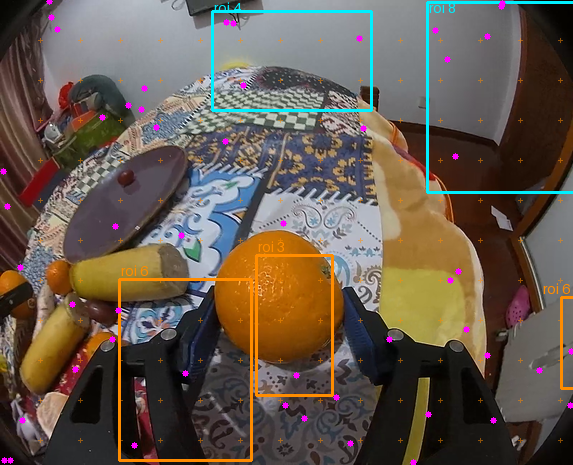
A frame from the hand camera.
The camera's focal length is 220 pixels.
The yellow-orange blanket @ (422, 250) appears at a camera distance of 15.2 centimeters.
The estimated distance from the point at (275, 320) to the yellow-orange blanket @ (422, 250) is 14.0 centimeters.
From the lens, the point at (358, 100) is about 40.4 centimeters away.
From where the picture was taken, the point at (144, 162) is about 25.5 centimeters away.
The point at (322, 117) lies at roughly 29.5 centimeters from the camera.
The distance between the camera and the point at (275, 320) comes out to 7.9 centimeters.
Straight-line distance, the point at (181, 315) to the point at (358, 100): 50.9 centimeters.
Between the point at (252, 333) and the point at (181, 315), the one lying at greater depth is the point at (181, 315).
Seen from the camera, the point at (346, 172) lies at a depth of 20.8 centimeters.
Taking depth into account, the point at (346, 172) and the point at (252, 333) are 18.0 centimeters apart.
